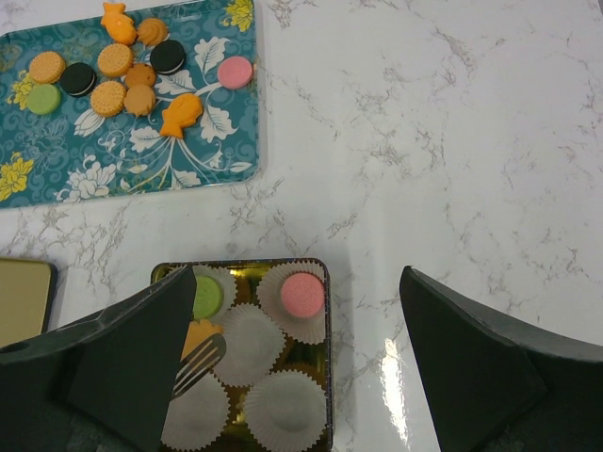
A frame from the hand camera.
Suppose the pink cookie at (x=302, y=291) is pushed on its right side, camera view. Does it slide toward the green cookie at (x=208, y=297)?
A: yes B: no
A
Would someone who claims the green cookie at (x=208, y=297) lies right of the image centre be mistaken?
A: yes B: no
A
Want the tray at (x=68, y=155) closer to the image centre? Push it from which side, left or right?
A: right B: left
B
